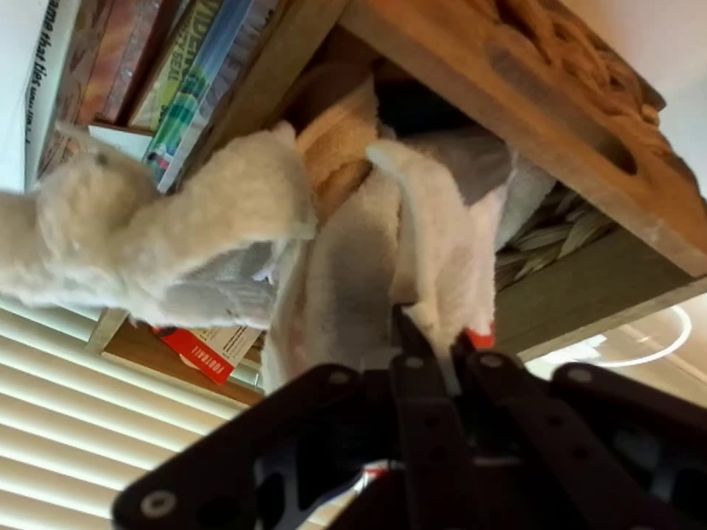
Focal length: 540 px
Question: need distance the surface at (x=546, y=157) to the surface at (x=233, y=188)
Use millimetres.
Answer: Best guess: 100 mm.

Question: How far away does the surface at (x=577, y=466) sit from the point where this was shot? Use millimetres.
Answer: I'd say 88 mm.

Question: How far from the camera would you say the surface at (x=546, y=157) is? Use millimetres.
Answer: Its depth is about 178 mm.

